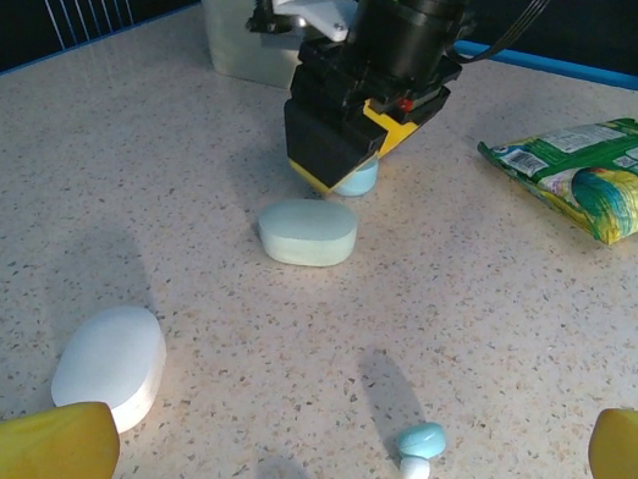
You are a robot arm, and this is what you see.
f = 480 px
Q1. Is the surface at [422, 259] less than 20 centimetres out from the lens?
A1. No.

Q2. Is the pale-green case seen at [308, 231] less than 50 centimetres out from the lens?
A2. Yes.

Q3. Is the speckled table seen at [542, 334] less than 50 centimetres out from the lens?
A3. Yes.

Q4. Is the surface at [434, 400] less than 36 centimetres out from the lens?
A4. Yes.

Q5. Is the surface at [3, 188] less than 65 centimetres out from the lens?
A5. Yes.

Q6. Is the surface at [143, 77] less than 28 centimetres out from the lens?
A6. No.

